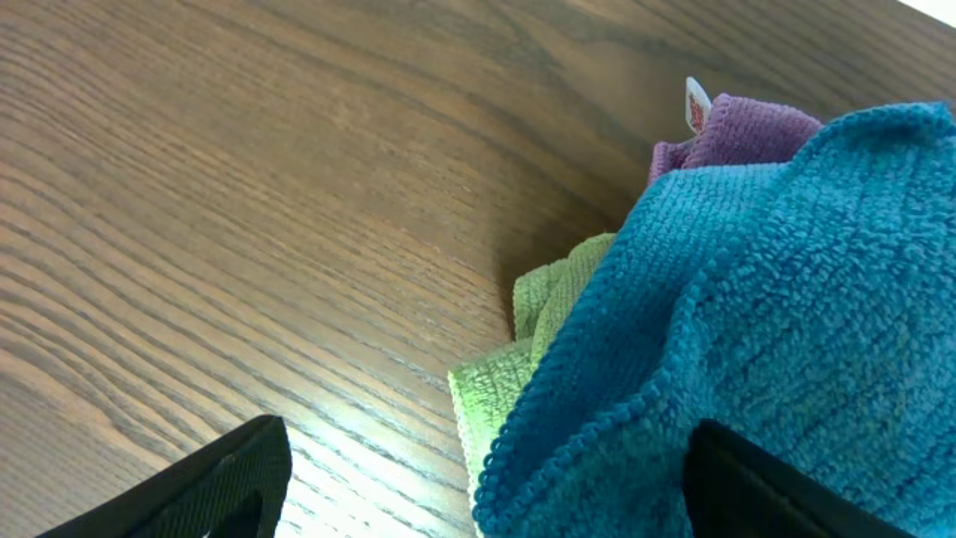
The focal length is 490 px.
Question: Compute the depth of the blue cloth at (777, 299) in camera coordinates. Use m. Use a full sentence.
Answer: The camera sees the blue cloth at (777, 299) at a depth of 0.096 m.

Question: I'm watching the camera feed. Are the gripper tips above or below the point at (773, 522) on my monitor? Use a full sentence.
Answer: The gripper tips appear above the point at (773, 522) in the image.

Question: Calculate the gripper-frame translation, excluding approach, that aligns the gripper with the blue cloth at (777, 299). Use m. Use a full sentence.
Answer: Lining up the fingers on the blue cloth at (777, 299) means moving them 0.060 m right and 0.025 m up.

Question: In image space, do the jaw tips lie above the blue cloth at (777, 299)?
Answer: No.

